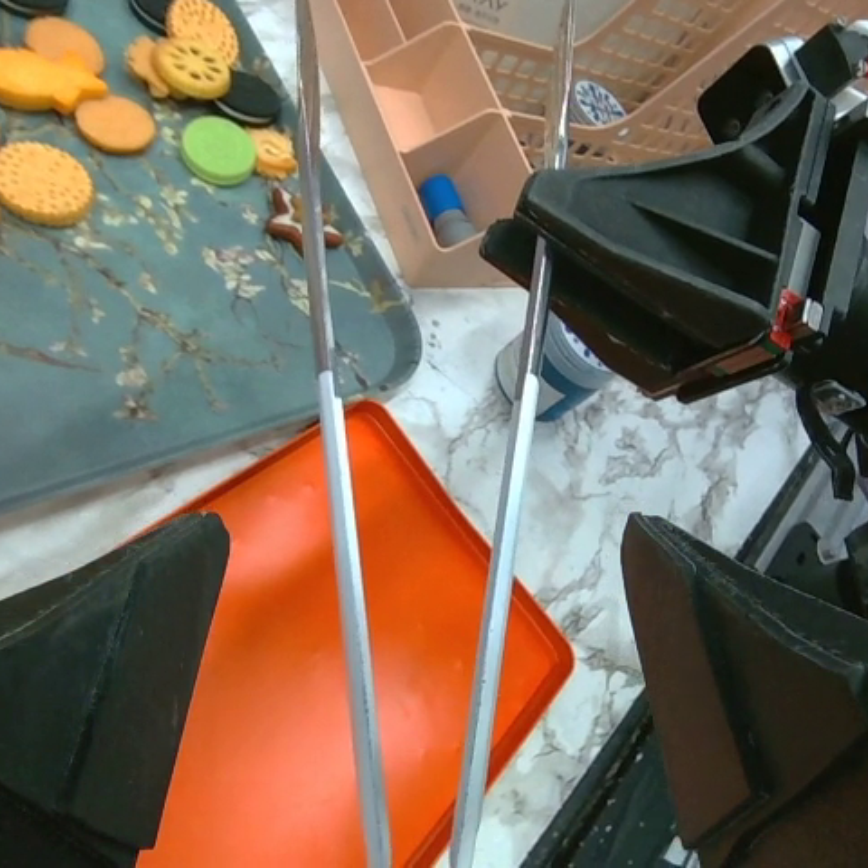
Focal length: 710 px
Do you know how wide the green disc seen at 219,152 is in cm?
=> My estimate is 4.4 cm.
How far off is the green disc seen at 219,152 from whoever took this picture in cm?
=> Depth: 42.9 cm.
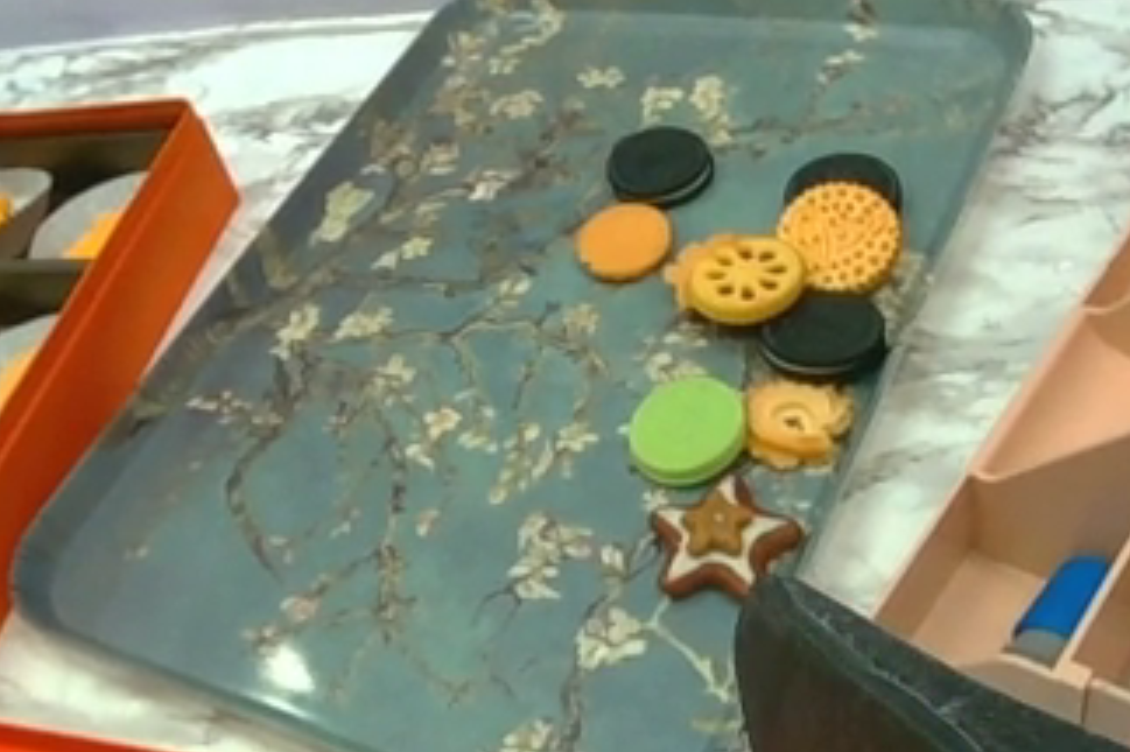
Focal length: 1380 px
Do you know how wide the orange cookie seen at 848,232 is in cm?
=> My estimate is 4.5 cm.
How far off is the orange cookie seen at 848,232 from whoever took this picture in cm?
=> Depth: 53.7 cm.
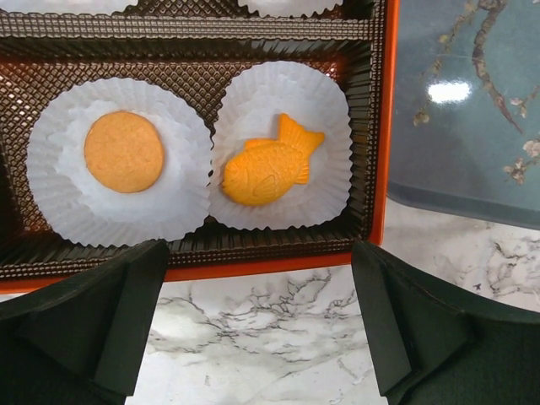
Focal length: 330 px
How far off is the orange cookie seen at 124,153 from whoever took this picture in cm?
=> Depth: 17.8 cm.
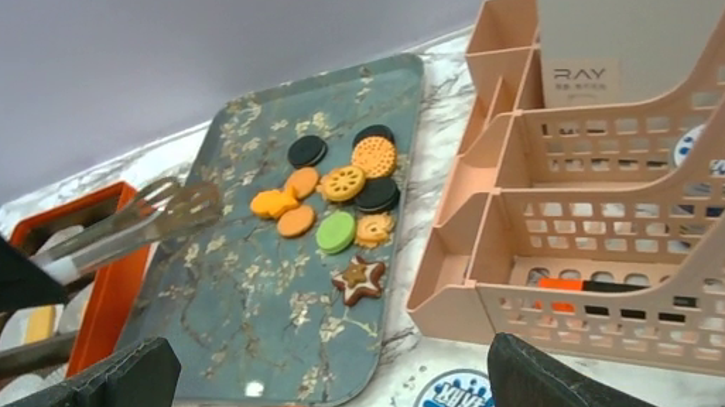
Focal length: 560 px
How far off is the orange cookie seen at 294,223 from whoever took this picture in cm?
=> Depth: 58.3 cm.
